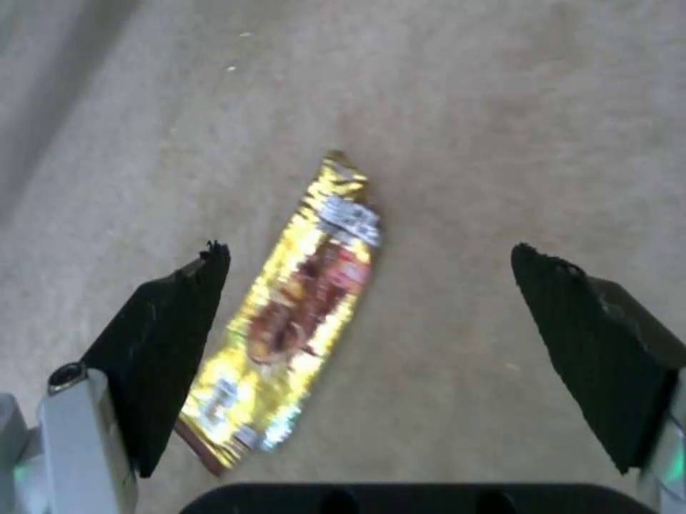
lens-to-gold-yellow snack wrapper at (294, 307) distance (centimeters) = 25.8
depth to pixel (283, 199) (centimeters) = 29.5
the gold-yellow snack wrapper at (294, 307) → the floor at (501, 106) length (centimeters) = 18.8
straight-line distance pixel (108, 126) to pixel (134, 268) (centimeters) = 13.6
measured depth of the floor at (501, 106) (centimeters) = 25.3
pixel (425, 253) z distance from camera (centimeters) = 25.2
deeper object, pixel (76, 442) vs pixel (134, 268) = pixel (134, 268)
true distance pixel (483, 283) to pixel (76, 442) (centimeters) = 22.7
